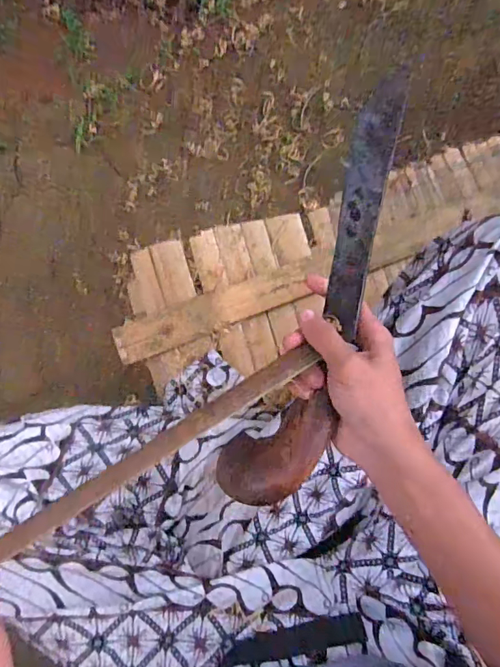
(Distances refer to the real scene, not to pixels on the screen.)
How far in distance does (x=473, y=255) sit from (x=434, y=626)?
319 mm

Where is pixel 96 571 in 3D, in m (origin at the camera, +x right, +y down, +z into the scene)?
(-0.143, 0.220, 0.427)

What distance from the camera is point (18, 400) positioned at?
106.9cm

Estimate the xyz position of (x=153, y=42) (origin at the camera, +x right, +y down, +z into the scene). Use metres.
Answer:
(-0.243, -0.730, 1.157)

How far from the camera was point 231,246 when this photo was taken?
1.861ft

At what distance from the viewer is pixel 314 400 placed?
327 mm

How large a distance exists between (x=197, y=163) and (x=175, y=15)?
42.1 cm

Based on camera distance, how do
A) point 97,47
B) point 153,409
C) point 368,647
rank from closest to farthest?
point 368,647, point 153,409, point 97,47

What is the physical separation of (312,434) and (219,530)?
200mm

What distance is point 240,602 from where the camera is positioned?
42.7 cm

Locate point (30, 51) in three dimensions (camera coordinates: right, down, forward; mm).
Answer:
(-563, -726, 1184)

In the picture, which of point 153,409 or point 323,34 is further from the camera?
point 323,34

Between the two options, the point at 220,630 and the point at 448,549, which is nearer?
the point at 448,549

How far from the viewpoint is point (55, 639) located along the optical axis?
0.425 meters

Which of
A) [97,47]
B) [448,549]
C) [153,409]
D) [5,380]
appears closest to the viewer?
[448,549]

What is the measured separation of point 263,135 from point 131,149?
1.053 ft

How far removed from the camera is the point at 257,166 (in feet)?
3.570

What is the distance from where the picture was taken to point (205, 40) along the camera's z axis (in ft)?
3.759

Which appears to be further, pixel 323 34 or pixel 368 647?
pixel 323 34

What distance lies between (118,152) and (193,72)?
0.269 metres

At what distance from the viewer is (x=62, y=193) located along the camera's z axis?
43.48 inches

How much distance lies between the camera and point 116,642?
0.419m

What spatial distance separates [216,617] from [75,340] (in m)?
0.831
